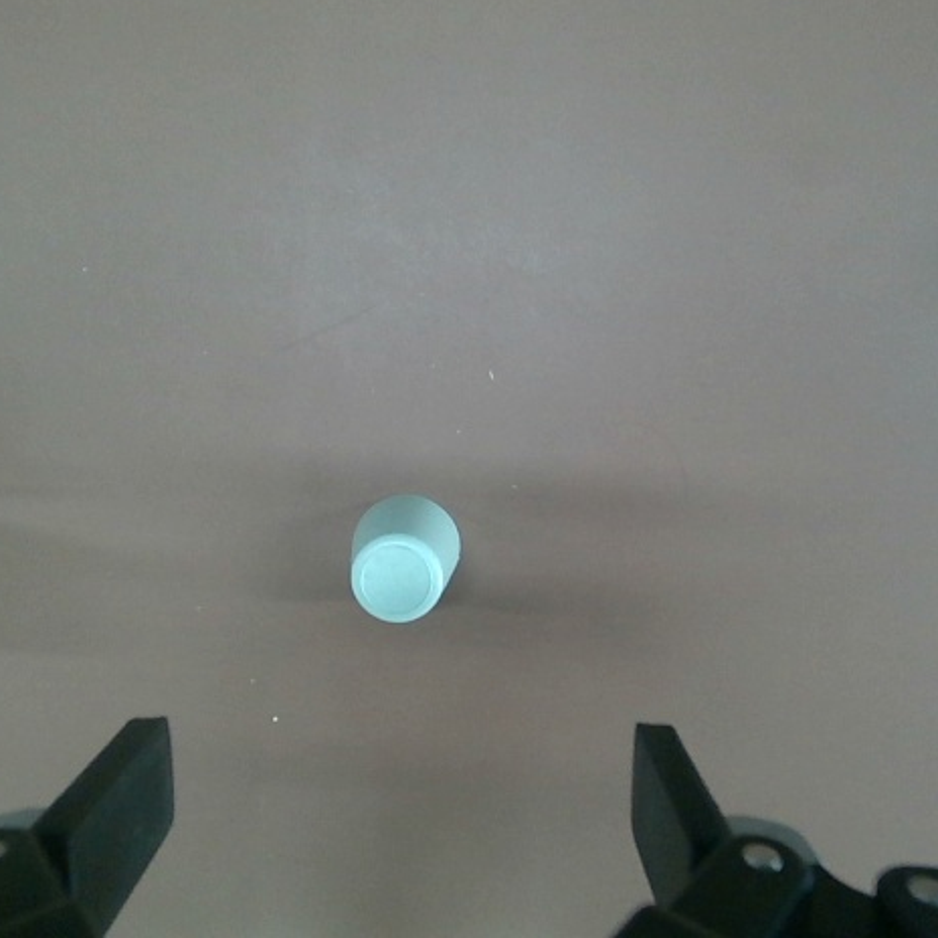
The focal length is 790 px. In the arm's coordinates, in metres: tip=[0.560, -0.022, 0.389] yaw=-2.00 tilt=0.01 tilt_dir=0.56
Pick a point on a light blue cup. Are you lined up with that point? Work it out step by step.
Light blue cup: pixel (405, 538)
Where the gripper would land: (445, 479)
Gap right in the picture ≈ -0.023 m
Gap up in the picture ≈ -0.024 m
Picture right, in the arm's axes = (cos(yaw), sin(yaw)) = (cos(-2.00), sin(-2.00)) = (-0.416, -0.909)
Picture up, in the arm's axes = (-sin(yaw), cos(yaw)) = (0.909, -0.416)
Move = gap right × picture right + gap up × picture up = -0.023 × (-0.416, -0.909) + (-0.024) × (0.909, -0.416) = (-0.012, 0.031) m
Target = tip + move = (0.560, -0.022) + (-0.012, 0.031) = (0.548, 0.009) m
Length of the move = √((-0.012)² + 0.031²) = 0.033 m
Lined up (within 0.02 m)? 0.033 ≥ 0.02, so no
